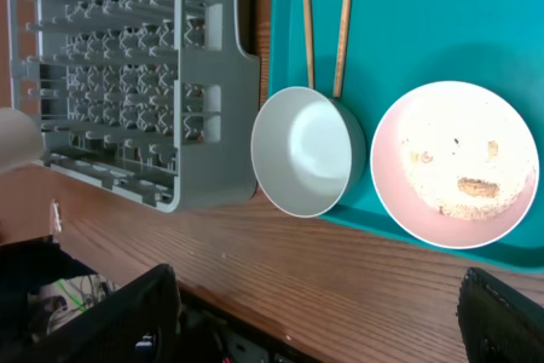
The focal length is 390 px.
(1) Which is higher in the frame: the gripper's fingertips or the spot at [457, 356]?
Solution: The gripper's fingertips.
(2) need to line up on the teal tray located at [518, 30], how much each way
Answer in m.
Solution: right: 0.148, up: 0.027
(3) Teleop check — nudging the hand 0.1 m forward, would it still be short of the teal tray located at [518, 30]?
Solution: Yes.
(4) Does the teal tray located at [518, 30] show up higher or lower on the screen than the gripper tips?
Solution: Higher.
